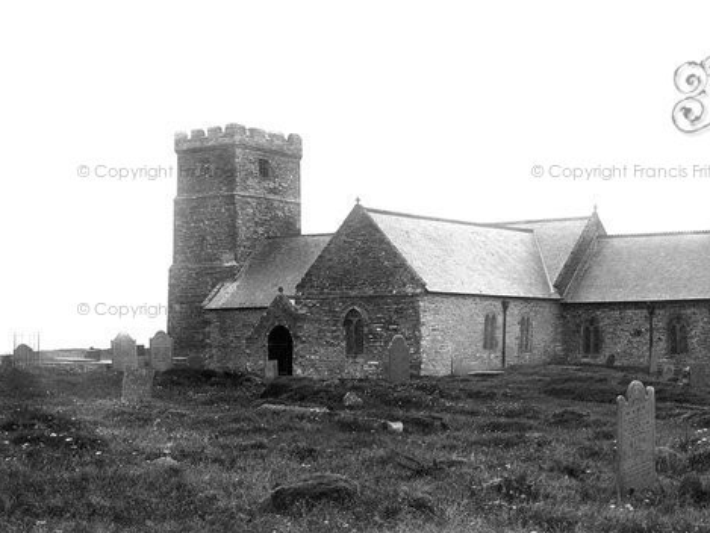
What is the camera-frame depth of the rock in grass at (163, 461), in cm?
1361.7
